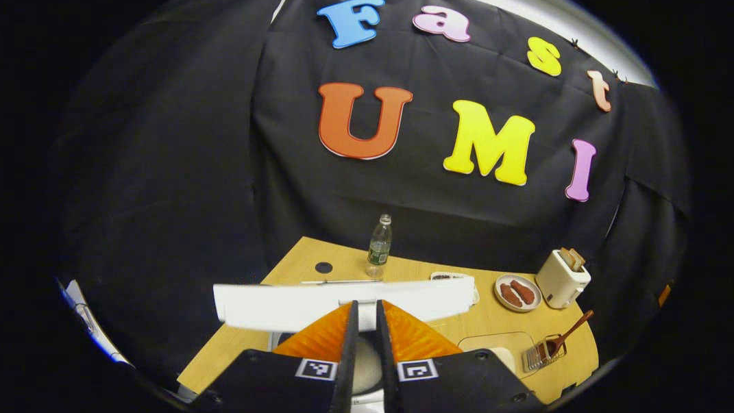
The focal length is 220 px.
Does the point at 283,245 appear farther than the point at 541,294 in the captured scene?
Yes

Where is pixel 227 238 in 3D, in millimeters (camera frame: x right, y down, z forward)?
(-497, 126, 659)

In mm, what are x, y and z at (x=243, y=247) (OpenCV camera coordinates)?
(-477, 178, 735)

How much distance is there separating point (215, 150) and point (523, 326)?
1075 mm

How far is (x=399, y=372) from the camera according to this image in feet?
0.20

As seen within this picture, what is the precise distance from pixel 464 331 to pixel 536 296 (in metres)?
0.32

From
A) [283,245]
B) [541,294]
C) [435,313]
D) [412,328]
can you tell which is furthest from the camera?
[283,245]

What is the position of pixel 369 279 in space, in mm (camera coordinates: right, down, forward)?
(5, 236, 594)

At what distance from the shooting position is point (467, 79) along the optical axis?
22.06 inches

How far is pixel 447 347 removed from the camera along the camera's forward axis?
80 millimetres

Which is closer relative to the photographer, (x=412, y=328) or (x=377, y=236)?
(x=412, y=328)

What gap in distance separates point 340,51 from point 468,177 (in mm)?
676

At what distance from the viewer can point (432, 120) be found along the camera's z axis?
25.03 inches

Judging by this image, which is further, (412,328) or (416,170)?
(416,170)

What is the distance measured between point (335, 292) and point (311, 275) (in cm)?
44.8

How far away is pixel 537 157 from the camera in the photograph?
607 mm

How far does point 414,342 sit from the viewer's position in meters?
0.09

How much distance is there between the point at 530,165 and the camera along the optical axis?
62.4cm

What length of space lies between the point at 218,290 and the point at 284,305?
6.8cm

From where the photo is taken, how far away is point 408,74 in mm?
591

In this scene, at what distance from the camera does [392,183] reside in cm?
72.2

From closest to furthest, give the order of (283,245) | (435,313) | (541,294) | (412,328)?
(412,328)
(435,313)
(541,294)
(283,245)

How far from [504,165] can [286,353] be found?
804 mm
